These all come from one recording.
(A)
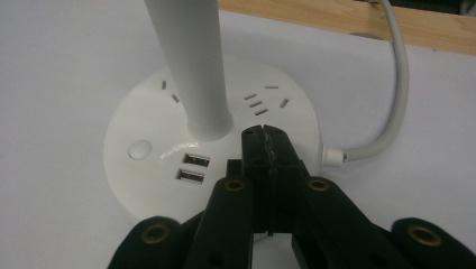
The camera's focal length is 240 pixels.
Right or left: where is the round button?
left

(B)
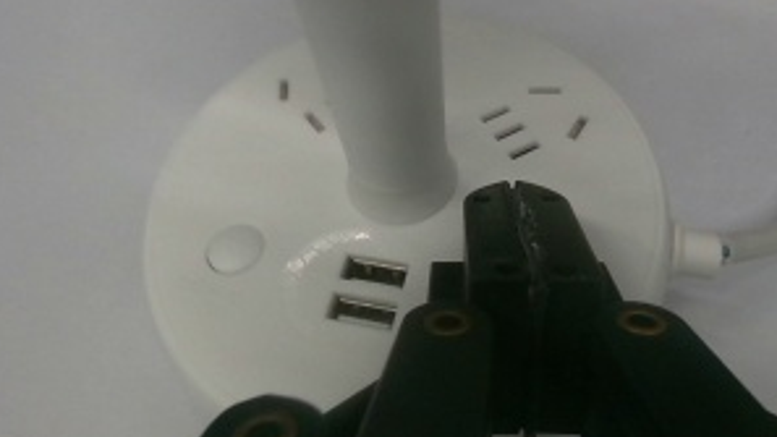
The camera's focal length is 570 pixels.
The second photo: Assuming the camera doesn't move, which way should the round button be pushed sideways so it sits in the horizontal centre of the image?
right

